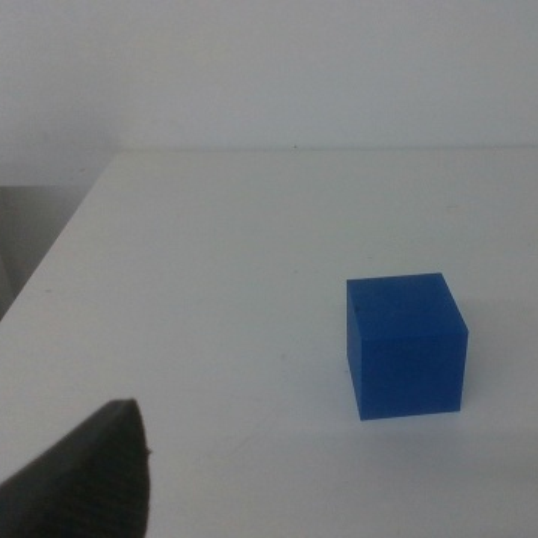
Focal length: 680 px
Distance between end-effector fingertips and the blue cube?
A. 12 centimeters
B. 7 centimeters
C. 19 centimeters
C. 19 centimeters
